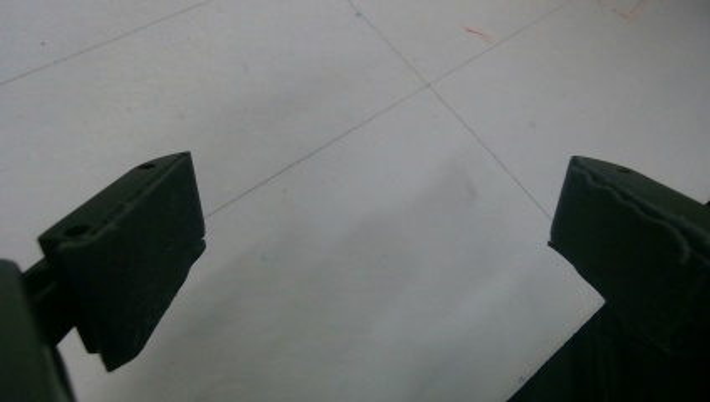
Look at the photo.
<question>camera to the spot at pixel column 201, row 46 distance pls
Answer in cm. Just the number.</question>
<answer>15.9</answer>
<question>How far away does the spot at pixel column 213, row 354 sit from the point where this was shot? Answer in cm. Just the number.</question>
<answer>11.4</answer>
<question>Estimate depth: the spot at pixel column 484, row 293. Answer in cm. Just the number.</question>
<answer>12.9</answer>
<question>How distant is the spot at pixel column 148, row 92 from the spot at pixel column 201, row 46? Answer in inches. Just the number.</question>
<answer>1.2</answer>
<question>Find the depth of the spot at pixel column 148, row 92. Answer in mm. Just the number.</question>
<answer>148</answer>
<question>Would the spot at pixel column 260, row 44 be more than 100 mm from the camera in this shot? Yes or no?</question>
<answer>Yes</answer>
